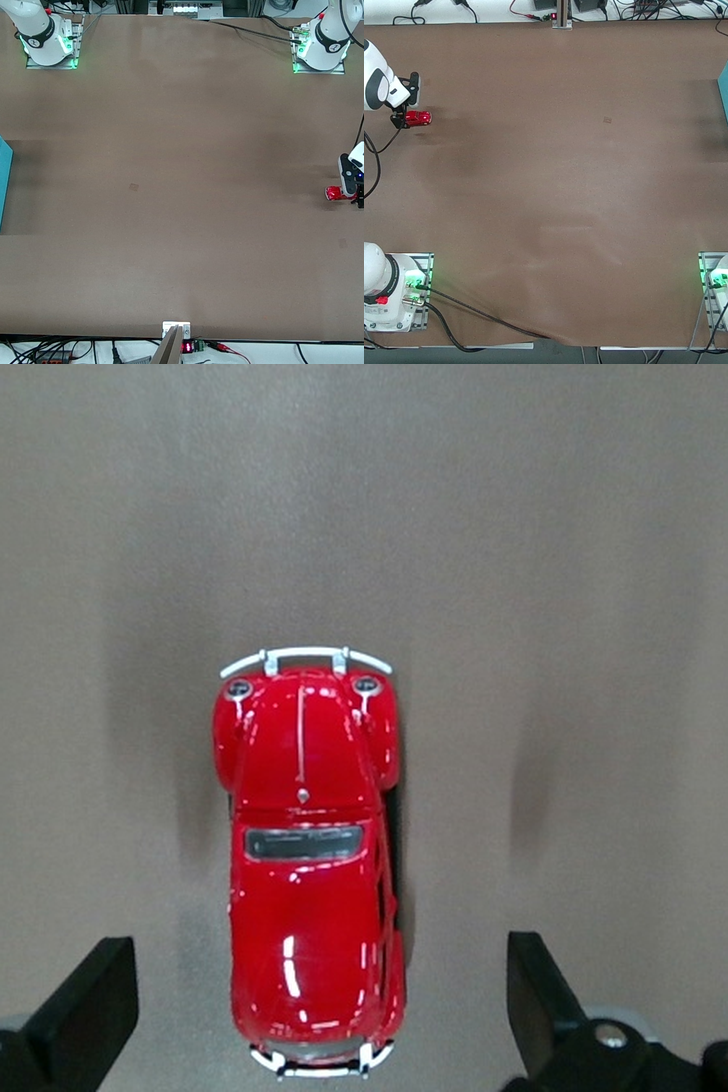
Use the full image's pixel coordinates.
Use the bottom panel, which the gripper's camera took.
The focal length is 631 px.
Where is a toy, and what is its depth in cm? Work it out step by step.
Pixel: (309, 865)
Opposite edges: (231, 863), (393, 860)
Size in the image = √((393 - 231)² + (863 - 860)²) = 162 px
Actual size ≈ 3.8 cm
Depth = focal length · actual size / size in the image = 631 · 3.8 / 162 = 14.8 cm
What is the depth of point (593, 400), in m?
0.158
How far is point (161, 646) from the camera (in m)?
0.165
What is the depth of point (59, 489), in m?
0.159
